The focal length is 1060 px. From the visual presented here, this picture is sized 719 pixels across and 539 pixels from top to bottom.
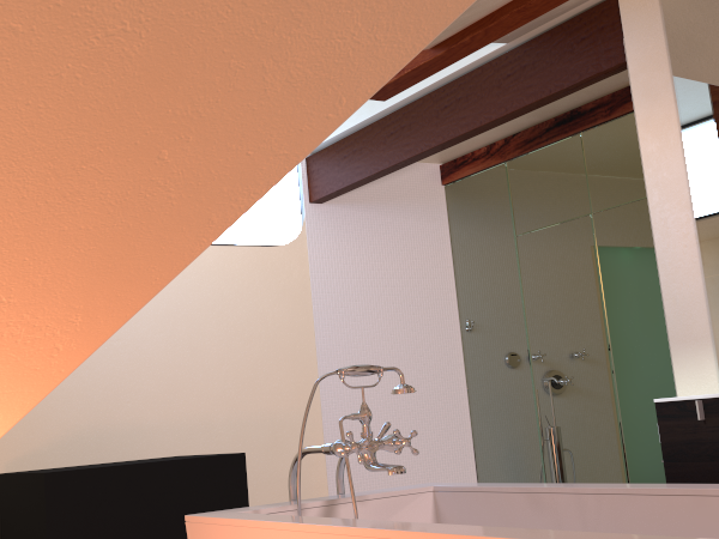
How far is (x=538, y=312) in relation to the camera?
6.23m

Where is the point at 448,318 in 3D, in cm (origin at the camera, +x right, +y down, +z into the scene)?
(58, 32, 688)

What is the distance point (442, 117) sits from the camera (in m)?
5.32

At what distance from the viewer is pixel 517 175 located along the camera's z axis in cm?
642

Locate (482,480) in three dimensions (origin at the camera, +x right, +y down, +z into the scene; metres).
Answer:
(0.78, 1.34, 6.72)

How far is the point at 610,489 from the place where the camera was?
2505 millimetres

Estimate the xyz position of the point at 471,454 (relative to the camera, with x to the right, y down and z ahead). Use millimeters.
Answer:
(719, 1185, 6778)

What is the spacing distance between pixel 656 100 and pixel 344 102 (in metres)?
2.78

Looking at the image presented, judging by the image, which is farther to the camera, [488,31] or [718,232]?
[718,232]

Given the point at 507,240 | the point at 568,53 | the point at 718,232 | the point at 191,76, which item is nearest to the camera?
the point at 191,76

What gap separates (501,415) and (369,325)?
3.24ft

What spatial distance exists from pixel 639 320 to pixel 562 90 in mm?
1547

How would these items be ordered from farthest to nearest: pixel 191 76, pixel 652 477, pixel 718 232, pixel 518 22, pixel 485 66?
pixel 652 477, pixel 485 66, pixel 718 232, pixel 518 22, pixel 191 76

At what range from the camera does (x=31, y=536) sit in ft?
14.9

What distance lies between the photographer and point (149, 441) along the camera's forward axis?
5753 millimetres

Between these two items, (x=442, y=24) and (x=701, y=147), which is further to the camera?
(x=701, y=147)

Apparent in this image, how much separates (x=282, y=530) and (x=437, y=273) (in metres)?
4.57

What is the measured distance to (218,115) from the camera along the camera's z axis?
4.94ft

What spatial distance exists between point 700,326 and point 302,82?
8.99ft

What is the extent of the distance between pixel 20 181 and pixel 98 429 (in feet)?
14.3

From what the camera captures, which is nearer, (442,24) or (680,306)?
(442,24)

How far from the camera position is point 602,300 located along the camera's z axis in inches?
227

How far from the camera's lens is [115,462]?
5131 millimetres
